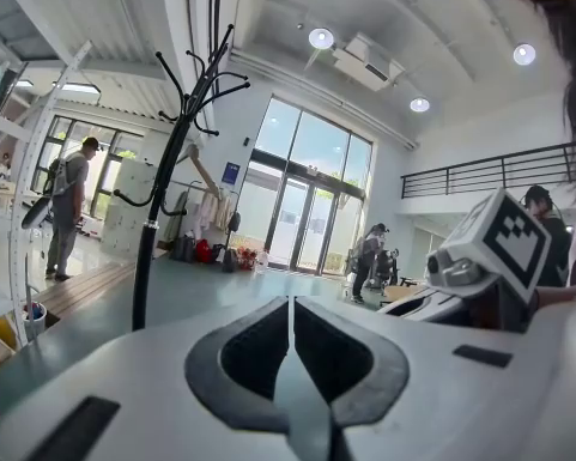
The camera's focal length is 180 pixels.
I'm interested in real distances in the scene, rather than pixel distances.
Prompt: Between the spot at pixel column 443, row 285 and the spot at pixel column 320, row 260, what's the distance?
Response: Best guess: 4.9 m.

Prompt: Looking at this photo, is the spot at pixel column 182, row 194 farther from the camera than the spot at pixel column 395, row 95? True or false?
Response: False

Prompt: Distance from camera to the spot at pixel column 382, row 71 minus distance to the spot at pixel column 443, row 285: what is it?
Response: 2.6 m behind.

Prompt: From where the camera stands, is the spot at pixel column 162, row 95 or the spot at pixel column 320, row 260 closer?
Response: The spot at pixel column 162, row 95 is nearer the lens.

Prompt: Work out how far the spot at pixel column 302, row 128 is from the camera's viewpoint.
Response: About 4.4 m from the camera.

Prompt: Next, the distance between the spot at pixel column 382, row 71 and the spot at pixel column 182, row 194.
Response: 5.0 m

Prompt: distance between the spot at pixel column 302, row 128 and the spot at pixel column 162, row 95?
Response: 3.4 m

